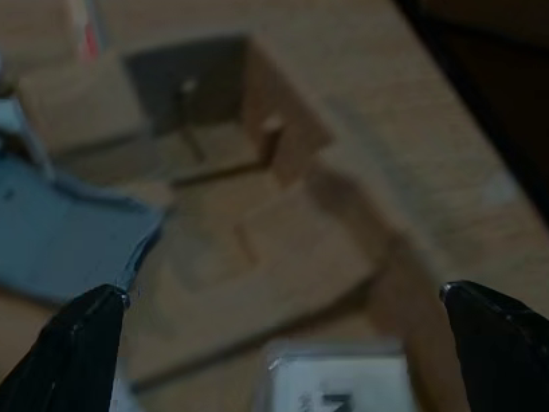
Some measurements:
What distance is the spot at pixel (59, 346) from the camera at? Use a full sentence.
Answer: In this image, the depth of the spot at pixel (59, 346) is roughly 7.7 centimeters.
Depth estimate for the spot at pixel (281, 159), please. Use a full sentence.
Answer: The camera is separated from the spot at pixel (281, 159) by 23.6 centimeters.
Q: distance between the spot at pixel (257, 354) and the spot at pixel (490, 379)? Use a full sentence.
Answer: The actual distance between the spot at pixel (257, 354) and the spot at pixel (490, 379) is close to 10.2 centimeters.
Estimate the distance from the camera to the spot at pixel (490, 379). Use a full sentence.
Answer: From the lens, the spot at pixel (490, 379) is about 9.1 centimeters away.
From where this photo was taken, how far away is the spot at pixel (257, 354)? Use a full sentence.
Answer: In this image, the depth of the spot at pixel (257, 354) is roughly 18.2 centimeters.
